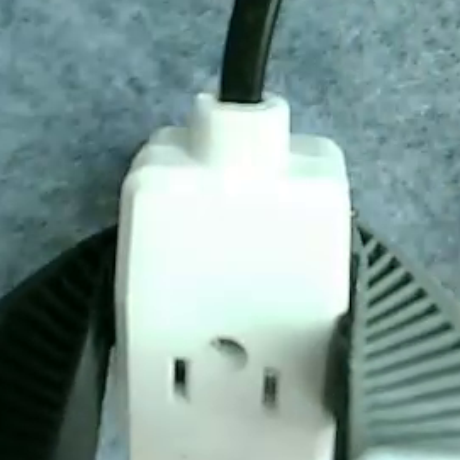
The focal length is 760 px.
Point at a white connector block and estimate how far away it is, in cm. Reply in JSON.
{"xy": [236, 206], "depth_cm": 10.0}
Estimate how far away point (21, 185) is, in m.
0.131
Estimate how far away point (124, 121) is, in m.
0.127
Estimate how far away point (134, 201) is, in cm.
10.2
